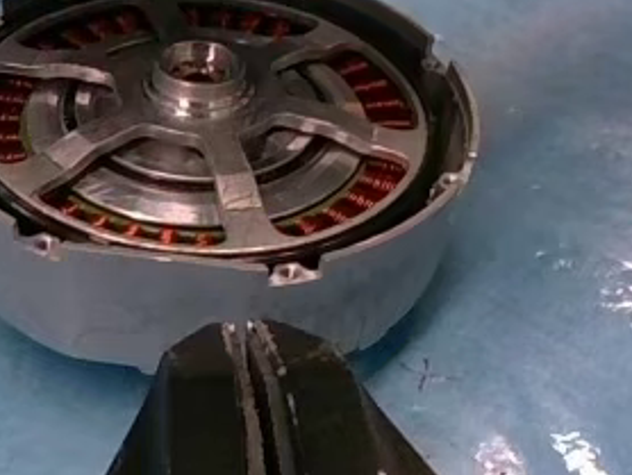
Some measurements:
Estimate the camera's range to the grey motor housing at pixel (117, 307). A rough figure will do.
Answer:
around 0.13 metres
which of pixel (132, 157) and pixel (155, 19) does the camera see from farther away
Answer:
pixel (155, 19)
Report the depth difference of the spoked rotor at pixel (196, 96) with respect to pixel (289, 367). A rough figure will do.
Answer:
around 0.07 metres
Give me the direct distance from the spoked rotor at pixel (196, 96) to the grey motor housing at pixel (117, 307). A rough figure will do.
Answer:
around 0.04 metres
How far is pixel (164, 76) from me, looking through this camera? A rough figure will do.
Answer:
around 0.15 metres
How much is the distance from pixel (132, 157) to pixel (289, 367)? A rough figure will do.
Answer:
around 0.07 metres
